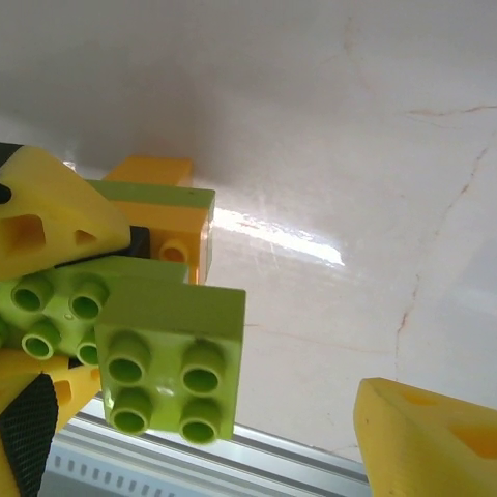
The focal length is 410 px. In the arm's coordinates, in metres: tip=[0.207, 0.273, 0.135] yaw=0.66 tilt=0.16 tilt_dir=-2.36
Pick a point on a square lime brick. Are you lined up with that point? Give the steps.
Square lime brick: pixel (171, 358)
Spot straight below the gripper: (203, 394)
Gap right in the image ≈ -0.006 m
Gap up in the image ≈ 0.011 m
Image right, in the arm's axes = (cos(yaw), sin(yaw)) = (cos(0.66), sin(0.66)) = (0.790, 0.613)
Image up, in the arm's axes = (-sin(yaw), cos(yaw)) = (-0.613, 0.790)
Move = gap right × image right + gap up × image up = -0.006 × (0.790, 0.613) + 0.011 × (-0.613, 0.790) = (-0.011, 0.005) m
Goal = tip + move = (0.207, 0.273) + (-0.011, 0.005) = (0.196, 0.278) m
Length of the move = √((-0.011)² + 0.005²) = 0.012 m
Lined up (within 0.02 m)? 0.012 < 0.02, so yes
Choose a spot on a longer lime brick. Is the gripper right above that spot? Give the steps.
Longer lime brick: pixel (34, 302)
Spot straight below the gripper: (203, 394)
Gap right in the image ≈ -0.046 m
Gap up in the image ≈ 0.012 m
Image right, in the arm's axes = (cos(yaw), sin(yaw)) = (cos(0.66), sin(0.66)) = (0.790, 0.613)
Image up, in the arm's axes = (-sin(yaw), cos(yaw)) = (-0.613, 0.790)
Move = gap right × image right + gap up × image up = -0.046 × (0.790, 0.613) + 0.012 × (-0.613, 0.790) = (-0.044, -0.019) m
Goal = tip + move = (0.207, 0.273) + (-0.044, -0.019) = (0.163, 0.254) m
Length of the move = √((-0.044)² + (-0.019)²) = 0.048 m
Lined up (within 0.02 m)? 0.048 ≥ 0.02, so no
